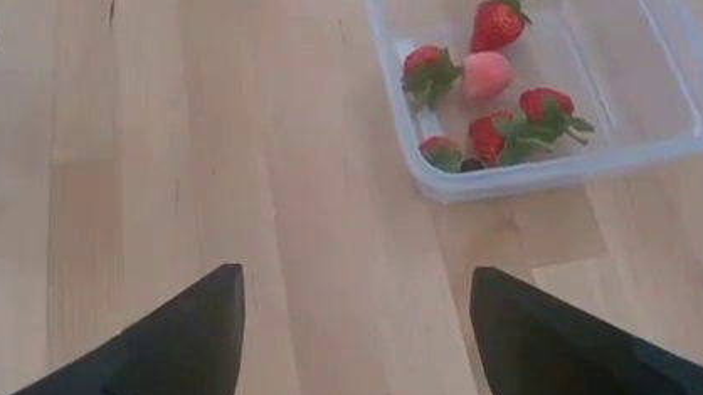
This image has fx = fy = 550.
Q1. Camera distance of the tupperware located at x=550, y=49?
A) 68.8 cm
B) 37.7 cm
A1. B

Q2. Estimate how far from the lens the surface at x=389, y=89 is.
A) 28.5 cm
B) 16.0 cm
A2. A

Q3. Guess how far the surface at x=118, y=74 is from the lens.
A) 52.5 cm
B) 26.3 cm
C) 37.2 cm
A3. C

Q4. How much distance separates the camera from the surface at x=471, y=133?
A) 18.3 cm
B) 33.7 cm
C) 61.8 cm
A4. B

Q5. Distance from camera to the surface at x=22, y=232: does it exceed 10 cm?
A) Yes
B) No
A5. A

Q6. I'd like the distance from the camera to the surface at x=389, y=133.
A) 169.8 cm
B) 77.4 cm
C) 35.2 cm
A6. C

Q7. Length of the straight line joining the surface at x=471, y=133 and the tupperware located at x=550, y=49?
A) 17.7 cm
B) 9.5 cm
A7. B

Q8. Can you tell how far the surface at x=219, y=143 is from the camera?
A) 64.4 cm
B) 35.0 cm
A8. B

